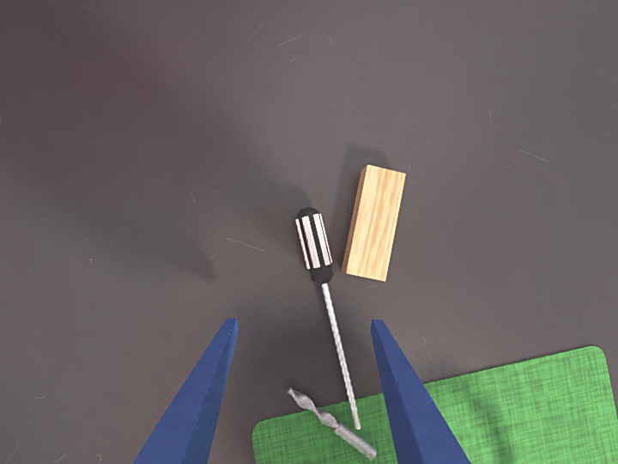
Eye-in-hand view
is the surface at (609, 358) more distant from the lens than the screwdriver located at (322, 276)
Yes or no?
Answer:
Yes.
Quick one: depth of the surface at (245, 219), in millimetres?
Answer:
173 millimetres.
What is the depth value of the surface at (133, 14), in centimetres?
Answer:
17.2 centimetres.
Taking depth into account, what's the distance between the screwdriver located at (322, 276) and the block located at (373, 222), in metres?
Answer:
0.041 metres.
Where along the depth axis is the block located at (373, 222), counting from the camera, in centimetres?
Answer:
16.6 centimetres.
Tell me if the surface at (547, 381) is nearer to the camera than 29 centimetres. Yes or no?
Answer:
Yes.
